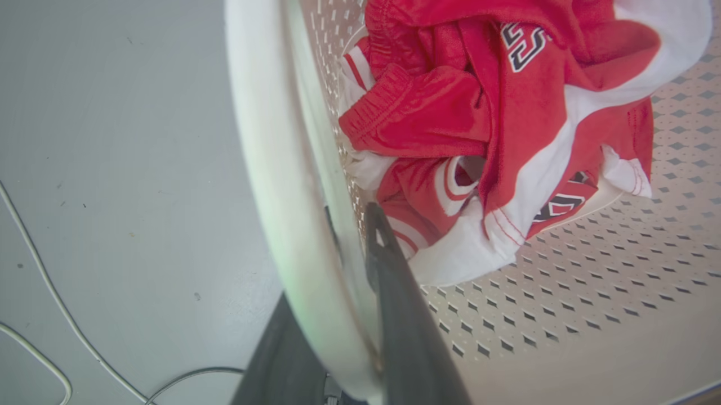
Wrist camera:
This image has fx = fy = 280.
measured depth of pixel (57, 48)	35.1 cm
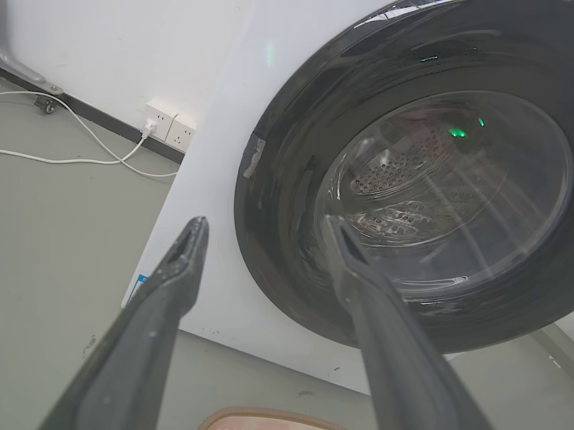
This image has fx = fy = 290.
measured depth of pixel (452, 86)	28.5 cm
